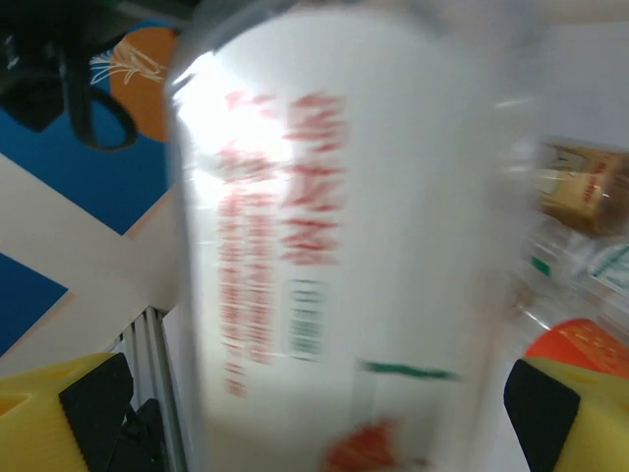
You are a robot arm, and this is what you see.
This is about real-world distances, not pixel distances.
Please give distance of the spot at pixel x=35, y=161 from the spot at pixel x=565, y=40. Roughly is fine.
716 millimetres.
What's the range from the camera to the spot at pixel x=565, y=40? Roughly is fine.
478 millimetres.
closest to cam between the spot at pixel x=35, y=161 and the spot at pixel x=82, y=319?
The spot at pixel x=35, y=161.
